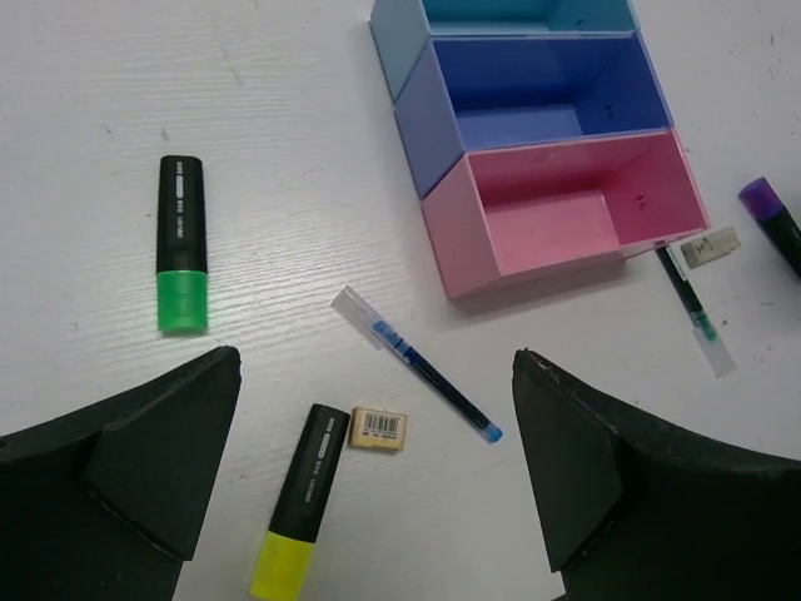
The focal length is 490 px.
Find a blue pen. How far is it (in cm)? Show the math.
Location: (348, 303)
Opposite edges: (338, 294), (497, 440)
Apparent size = sqrt((497 - 338)^2 + (440 - 294)^2) = 216 px
Physical size: about 14.1 cm
Depth = focal length * physical size / apparent size = 490 * 14.1 / 216 = 32.0 cm
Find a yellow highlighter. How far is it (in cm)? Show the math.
Location: (290, 539)
Opposite edges: (279, 498), (323, 512)
Apparent size = sqrt((323 - 279)^2 + (512 - 498)^2) = 46 px
Physical size: about 2.6 cm
Depth = focal length * physical size / apparent size = 490 * 2.6 / 46 = 27.7 cm
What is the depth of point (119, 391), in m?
0.266
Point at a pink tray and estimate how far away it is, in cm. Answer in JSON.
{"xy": [532, 212], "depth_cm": 36.9}
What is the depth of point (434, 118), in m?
0.301
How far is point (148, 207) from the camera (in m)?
0.290
